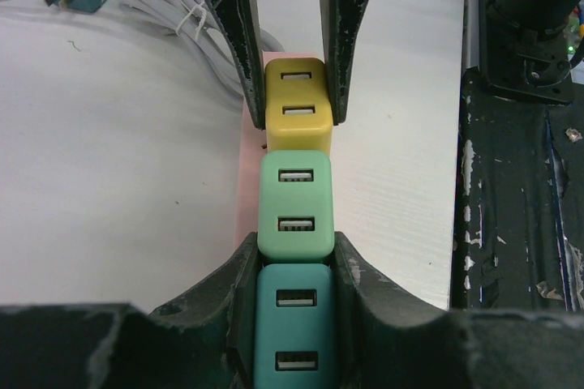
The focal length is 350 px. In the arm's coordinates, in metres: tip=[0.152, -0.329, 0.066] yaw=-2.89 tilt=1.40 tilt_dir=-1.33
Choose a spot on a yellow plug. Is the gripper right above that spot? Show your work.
Yellow plug: pixel (298, 105)
Where the gripper would land: (298, 239)
Offset right in the picture ≈ 0.000 m
Offset up in the picture ≈ 0.039 m
Picture right, in the arm's axes = (cos(yaw), sin(yaw)) = (cos(-2.89), sin(-2.89)) = (-0.969, -0.249)
Picture up, in the arm's axes = (-sin(yaw), cos(yaw)) = (0.249, -0.969)
Move = offset right × picture right + offset up × picture up = 0.000 × (-0.969, -0.249) + 0.039 × (0.249, -0.969) = (0.010, -0.038) m
New position = tip + move = (0.152, -0.329) + (0.010, -0.038) = (0.162, -0.367) m
Distance to move = √(0.010² + (-0.038)²) = 0.039 m
Lined up (within 0.02 m)? 0.039 ≥ 0.02, so no
